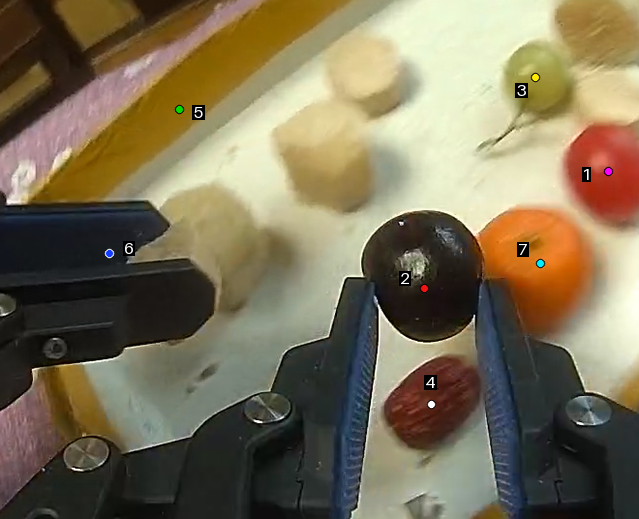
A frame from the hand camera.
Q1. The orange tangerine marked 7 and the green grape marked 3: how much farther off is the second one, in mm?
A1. 39 mm.

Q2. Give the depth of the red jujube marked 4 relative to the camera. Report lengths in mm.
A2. 154 mm.

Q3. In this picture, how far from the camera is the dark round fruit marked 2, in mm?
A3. 118 mm.

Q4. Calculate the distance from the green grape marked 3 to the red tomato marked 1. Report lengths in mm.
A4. 50 mm.

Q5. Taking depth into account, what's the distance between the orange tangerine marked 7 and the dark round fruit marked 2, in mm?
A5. 50 mm.

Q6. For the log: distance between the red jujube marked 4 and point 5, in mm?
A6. 150 mm.

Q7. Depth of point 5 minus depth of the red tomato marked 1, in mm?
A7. 69 mm.

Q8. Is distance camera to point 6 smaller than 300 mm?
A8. Yes.

